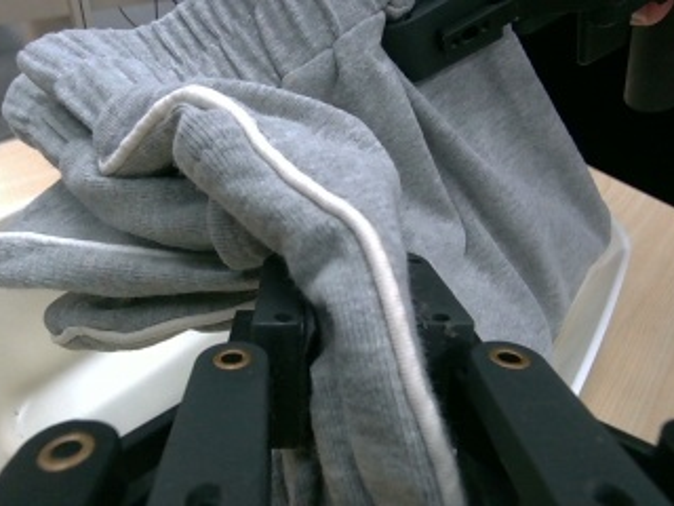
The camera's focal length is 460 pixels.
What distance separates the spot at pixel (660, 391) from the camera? About 29.1 centimetres
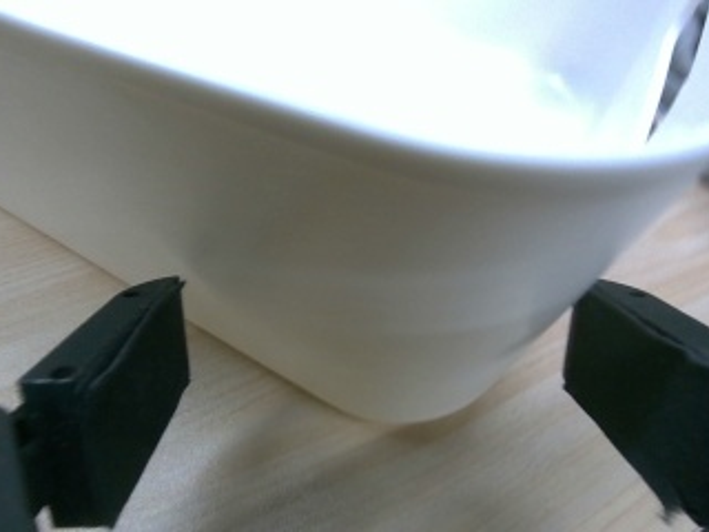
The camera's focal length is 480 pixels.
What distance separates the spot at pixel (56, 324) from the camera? About 13.2 centimetres
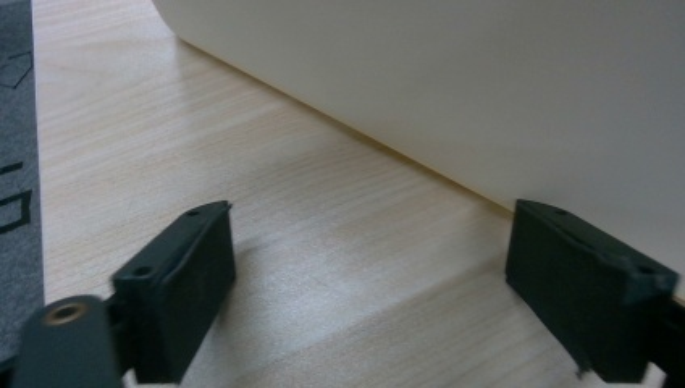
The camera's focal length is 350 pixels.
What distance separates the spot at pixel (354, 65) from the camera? About 10.1 centimetres
